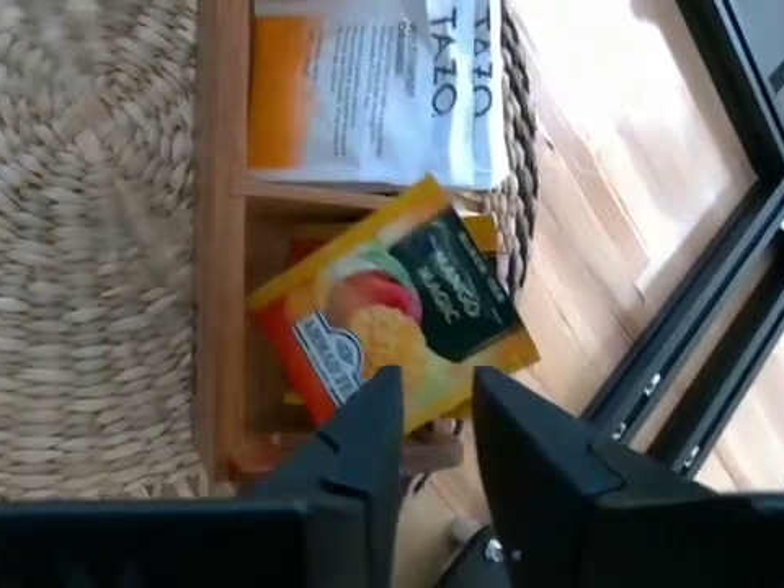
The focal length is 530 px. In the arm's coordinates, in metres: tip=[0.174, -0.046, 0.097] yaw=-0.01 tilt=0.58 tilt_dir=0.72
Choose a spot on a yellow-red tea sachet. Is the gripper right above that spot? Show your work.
Yellow-red tea sachet: at (400, 311)
Where the gripper would land: (347, 359)
Offset right in the picture ≈ 0.013 m
Offset up in the picture ≈ 0.015 m
Picture right, in the arm's axes = (cos(yaw), sin(yaw)) = (cos(-0.01), sin(-0.01)) = (1.000, -0.010)
Picture up, in the arm's axes = (-sin(yaw), cos(yaw)) = (0.010, 1.000)
Move = offset right × picture right + offset up × picture up = 0.013 × (1.000, -0.010) + 0.015 × (0.010, 1.000) = (0.013, 0.015) m
New position = tip + move = (0.174, -0.046) + (0.013, 0.015) = (0.187, -0.031) m
Distance to move = √(0.013² + 0.015²) = 0.01985 m
Lined up (within 0.02 m)? 0.01985 < 0.02, so yes
